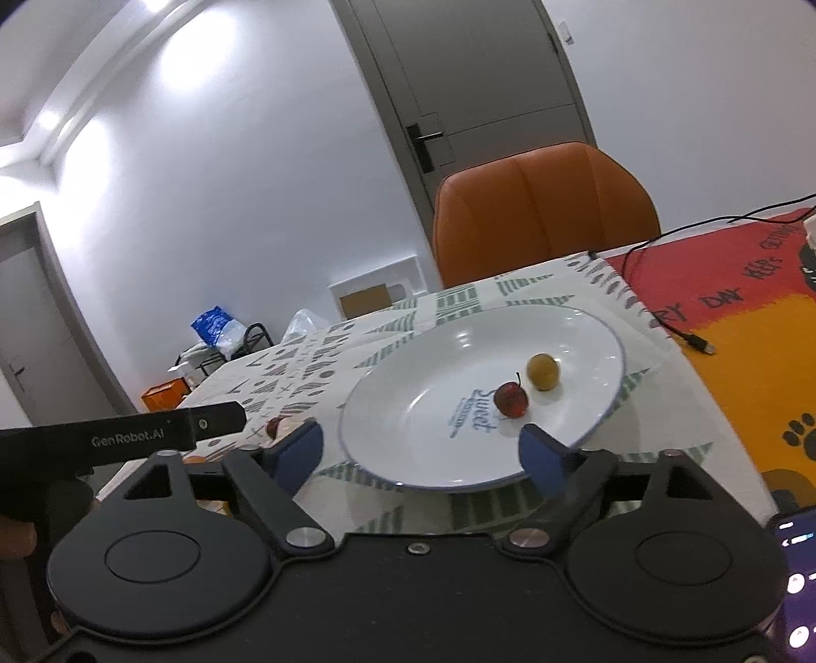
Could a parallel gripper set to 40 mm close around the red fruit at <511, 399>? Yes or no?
yes
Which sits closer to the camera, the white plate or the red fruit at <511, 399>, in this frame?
red fruit
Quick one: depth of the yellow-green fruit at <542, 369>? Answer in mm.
269
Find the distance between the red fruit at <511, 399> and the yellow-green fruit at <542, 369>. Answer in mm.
36
